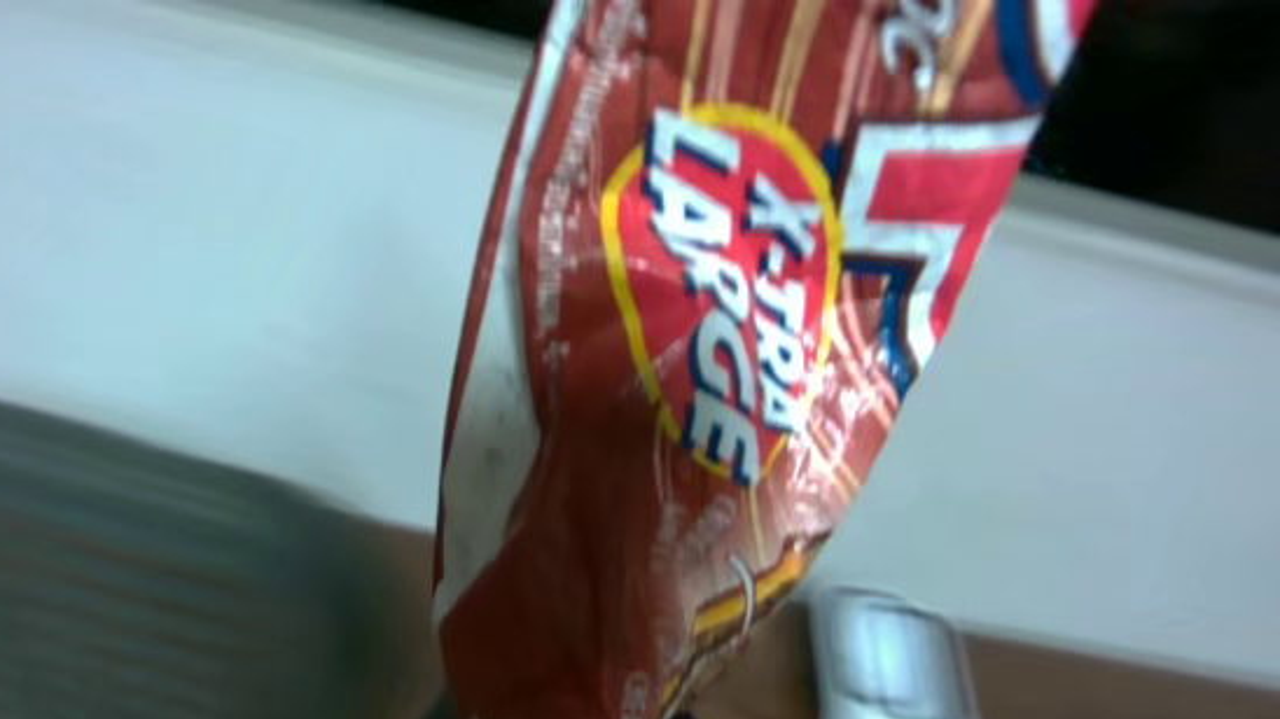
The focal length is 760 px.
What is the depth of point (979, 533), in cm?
58.7
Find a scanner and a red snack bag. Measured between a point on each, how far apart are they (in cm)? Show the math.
Scanner: pixel (886, 692), depth: about 52.2 cm
Red snack bag: pixel (650, 400), depth: about 7.0 cm
Offset in the image plane: about 29.7 cm
Depth offset = 52.2 - 7.0 = 45.2 cm
Straight-line distance = sqrt(offset in the image plane^2 + depth offset^2) = sqrt(29.7^2 + 45.2^2) = 54.1 cm
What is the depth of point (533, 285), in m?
0.071
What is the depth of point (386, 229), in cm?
45.5
